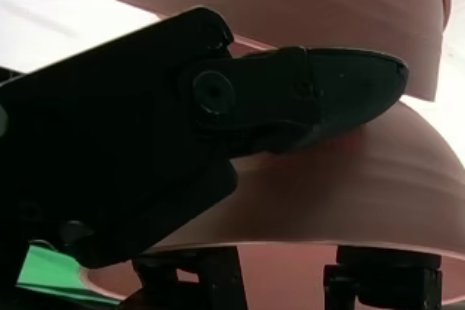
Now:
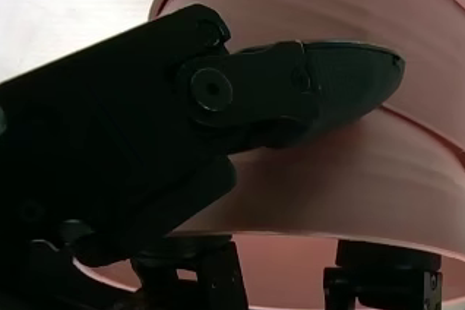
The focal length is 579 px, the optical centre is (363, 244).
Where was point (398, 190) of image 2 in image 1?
moved
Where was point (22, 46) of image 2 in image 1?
out of view
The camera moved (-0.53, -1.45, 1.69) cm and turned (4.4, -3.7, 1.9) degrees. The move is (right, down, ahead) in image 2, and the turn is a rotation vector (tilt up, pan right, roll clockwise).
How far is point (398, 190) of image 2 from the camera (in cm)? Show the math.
Same point in image 1: it moved, so can't triangulate
Estimated depth: about 12.6 cm
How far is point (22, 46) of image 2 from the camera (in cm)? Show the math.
Same point in image 1: out of view, so can't triangulate
Estimated depth: about 30.7 cm
